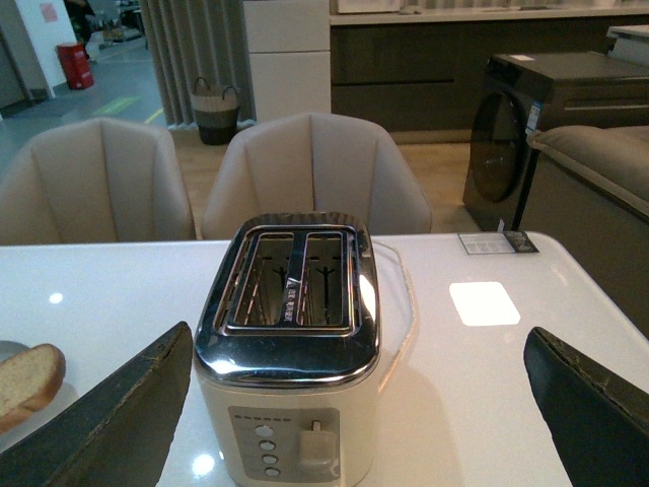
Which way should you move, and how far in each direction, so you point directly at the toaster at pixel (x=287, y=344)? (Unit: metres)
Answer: 0.037 m left and 0.148 m down.
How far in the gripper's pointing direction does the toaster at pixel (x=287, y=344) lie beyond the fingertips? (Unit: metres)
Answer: Roughly 0.154 m.
